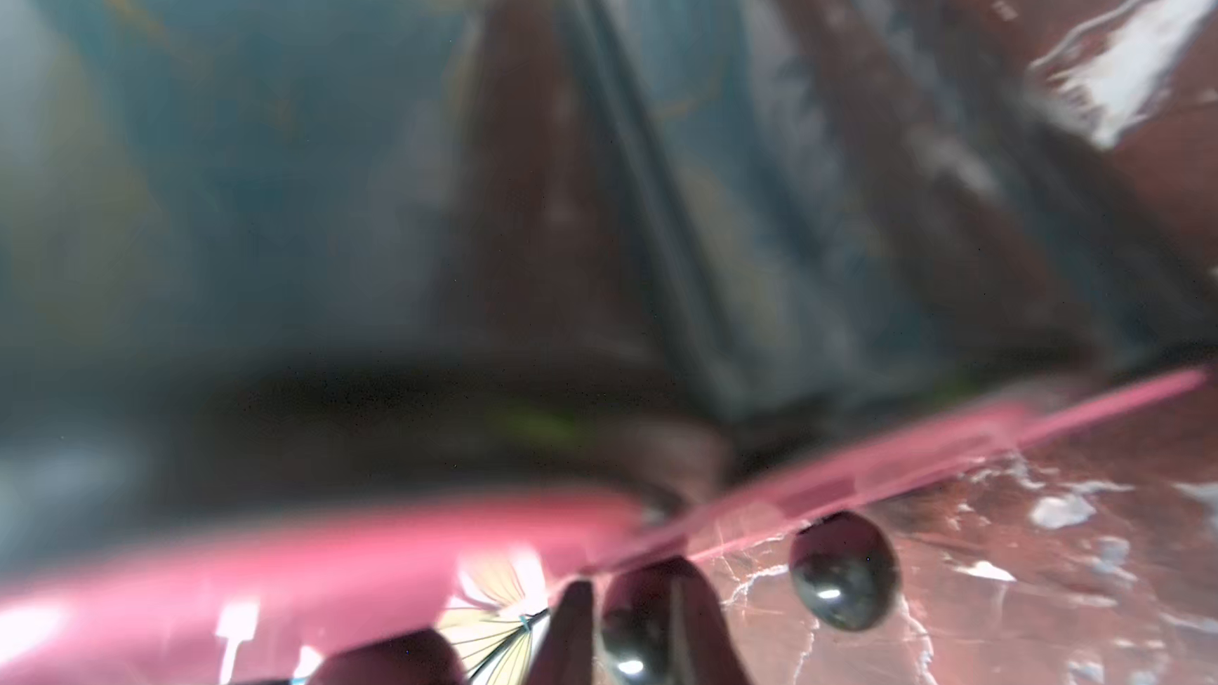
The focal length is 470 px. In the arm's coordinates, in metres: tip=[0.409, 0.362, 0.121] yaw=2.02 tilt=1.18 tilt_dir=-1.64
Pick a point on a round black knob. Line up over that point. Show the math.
Round black knob: at (845, 567)
Going straight down, the gripper lands at: (880, 541)
Error right in the image ≈ -0.004 m
Error up in the image ≈ -0.007 m
Image right, in the arm's axes = (cos(yaw), sin(yaw)) = (cos(2.02), sin(2.02)) = (-0.434, 0.901)
Image up, in the arm's axes = (-sin(yaw), cos(yaw)) = (-0.901, -0.434)
Move = error right × image right + error up × image up = -0.004 × (-0.434, 0.901) + (-0.007) × (-0.901, -0.434) = (0.008, -0.001) m
Goal = tip + move = (0.409, 0.362) + (0.008, -0.001) = (0.417, 0.361) m
Length of the move = √(0.008² + (-0.001)²) = 0.008 m
Lined up already (within 0.02 m)? 0.008 < 0.02, so yes
